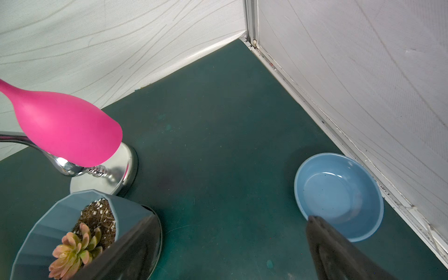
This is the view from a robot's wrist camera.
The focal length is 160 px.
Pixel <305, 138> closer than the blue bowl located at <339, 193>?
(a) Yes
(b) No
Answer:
b
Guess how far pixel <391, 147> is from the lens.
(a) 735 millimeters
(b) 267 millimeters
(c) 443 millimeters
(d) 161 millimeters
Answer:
b
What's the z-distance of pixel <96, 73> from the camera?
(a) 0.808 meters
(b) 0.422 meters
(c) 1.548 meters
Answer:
b
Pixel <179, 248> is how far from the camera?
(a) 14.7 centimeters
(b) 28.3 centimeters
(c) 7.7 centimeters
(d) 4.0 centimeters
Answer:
b
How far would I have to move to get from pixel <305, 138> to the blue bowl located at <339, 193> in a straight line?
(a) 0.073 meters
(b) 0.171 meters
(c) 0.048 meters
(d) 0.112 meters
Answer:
d
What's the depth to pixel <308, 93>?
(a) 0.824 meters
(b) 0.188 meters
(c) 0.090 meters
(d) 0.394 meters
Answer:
d
